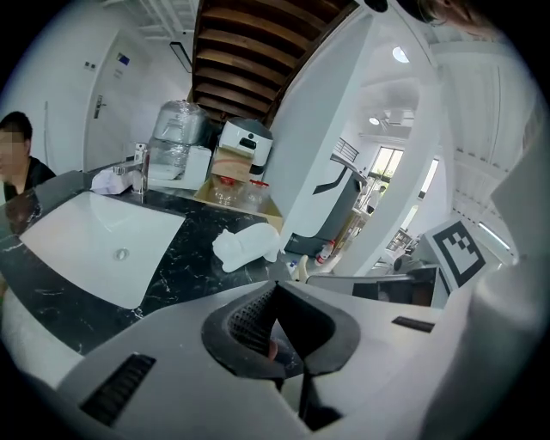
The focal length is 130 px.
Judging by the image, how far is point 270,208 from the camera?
1.090 m

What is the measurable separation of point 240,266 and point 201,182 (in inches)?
37.57

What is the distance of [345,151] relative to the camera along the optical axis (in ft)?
21.451

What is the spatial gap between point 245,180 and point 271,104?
1.550 m

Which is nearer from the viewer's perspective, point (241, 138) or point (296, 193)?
point (296, 193)

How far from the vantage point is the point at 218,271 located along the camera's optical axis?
24.3cm

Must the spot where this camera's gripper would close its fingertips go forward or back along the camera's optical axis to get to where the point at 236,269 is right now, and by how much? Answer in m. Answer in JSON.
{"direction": "forward", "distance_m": 0.155}

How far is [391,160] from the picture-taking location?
4.759 metres

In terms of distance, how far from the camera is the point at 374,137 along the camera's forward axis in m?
5.132

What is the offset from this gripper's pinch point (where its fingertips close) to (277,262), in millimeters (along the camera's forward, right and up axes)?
(227, -3, -65)

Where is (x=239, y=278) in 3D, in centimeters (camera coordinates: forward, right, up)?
(24.9, -7.4, -12.3)

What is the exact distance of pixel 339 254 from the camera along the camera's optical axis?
1.718 meters

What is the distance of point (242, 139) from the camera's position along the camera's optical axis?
3.661 feet

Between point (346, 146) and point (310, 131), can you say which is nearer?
point (310, 131)

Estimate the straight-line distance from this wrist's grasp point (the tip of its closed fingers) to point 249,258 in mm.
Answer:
187

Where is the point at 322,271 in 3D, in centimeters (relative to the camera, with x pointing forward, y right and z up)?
(131.4, 51.8, -58.6)

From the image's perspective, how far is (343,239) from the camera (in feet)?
5.087

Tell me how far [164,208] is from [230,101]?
7.527ft

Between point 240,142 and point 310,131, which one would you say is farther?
point 240,142

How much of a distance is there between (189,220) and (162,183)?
0.843 m

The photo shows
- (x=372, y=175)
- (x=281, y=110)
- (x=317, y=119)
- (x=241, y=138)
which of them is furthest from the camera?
(x=372, y=175)

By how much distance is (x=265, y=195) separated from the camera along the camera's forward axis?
3.698 ft

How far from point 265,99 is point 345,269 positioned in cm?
252.4

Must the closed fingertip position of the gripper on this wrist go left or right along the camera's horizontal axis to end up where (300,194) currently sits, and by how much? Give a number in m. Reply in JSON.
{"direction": "right", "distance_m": 0.149}

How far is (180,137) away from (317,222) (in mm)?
1634

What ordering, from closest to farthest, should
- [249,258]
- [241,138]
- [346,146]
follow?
[249,258]
[241,138]
[346,146]

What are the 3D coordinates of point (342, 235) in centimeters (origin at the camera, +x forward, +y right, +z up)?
(150.8, 83.7, -21.9)
